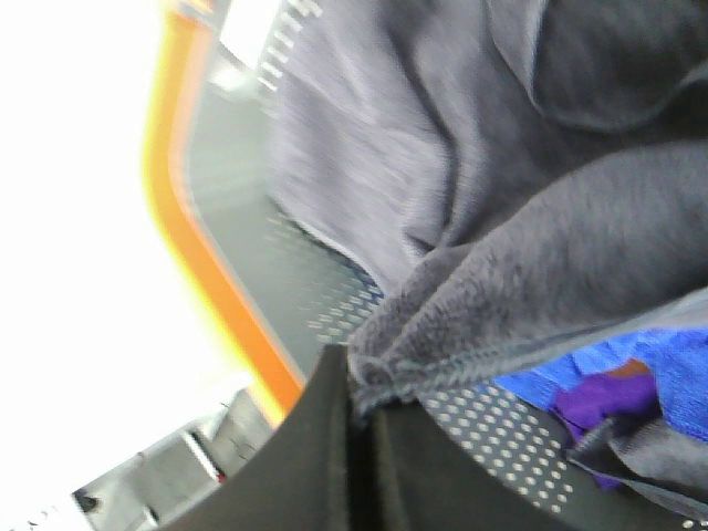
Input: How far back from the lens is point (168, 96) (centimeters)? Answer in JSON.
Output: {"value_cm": 29.8}
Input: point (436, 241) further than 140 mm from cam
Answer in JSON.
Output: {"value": true}
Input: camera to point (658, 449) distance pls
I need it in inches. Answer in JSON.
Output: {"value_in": 12.3}
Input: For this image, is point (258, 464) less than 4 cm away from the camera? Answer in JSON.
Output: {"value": false}
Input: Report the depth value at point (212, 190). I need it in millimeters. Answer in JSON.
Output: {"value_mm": 341}
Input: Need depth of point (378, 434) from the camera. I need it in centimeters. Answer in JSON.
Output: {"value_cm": 8.3}
